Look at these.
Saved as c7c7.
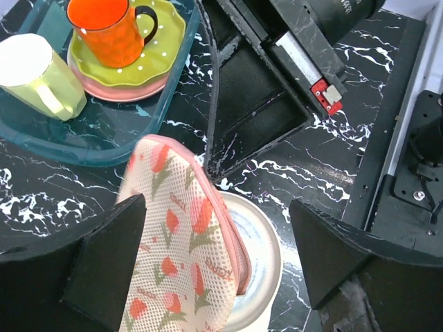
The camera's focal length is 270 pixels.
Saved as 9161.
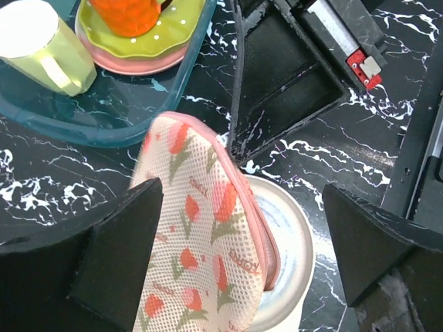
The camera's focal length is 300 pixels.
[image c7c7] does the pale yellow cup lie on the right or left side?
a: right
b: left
b
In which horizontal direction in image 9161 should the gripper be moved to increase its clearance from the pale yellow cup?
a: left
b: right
b
